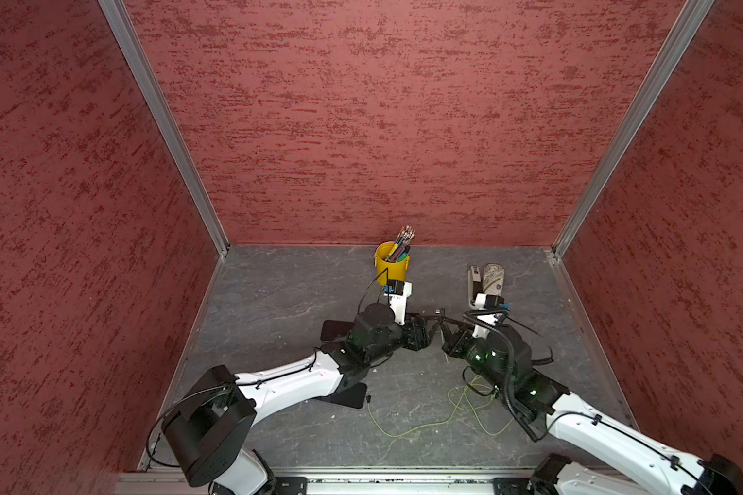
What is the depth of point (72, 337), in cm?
65.3
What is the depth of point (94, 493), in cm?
71.0
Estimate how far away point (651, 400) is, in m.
0.86
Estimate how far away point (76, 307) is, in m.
0.66
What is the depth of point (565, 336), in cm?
102.3
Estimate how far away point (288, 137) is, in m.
0.96
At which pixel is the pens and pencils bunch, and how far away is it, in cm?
(399, 251), 105.1 cm
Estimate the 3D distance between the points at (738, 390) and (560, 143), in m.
0.69
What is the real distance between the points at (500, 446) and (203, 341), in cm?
84.4
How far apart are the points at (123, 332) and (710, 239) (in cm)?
125.7
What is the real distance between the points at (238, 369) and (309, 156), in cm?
62.0
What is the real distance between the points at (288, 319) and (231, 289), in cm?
23.6
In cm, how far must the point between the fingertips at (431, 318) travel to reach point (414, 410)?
25.2
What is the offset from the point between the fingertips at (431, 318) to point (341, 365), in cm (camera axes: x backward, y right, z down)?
19.3, -18.5, 5.9
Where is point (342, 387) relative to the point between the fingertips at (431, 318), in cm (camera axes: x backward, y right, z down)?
17.6, -18.4, 10.2
